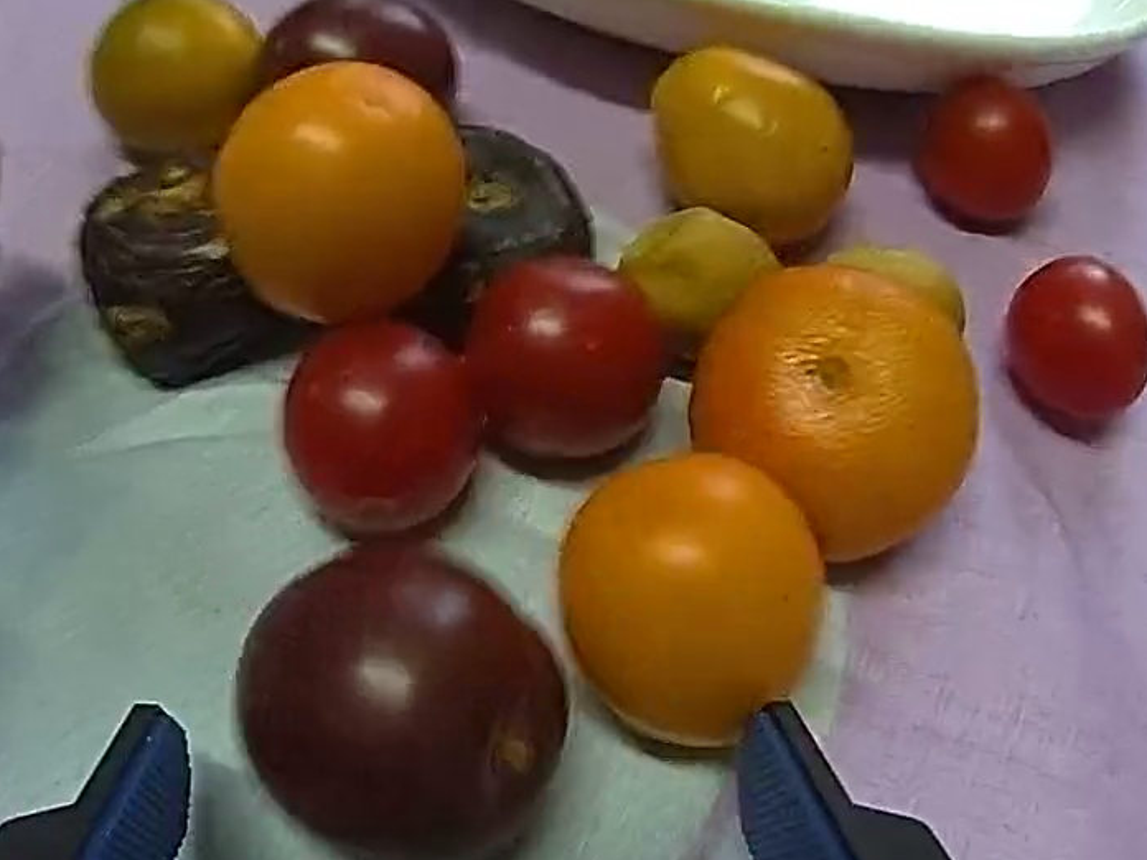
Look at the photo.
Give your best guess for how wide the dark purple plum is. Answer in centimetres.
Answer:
3.9
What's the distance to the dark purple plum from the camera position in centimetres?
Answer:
10.5
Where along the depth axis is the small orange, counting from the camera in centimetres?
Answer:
12.1
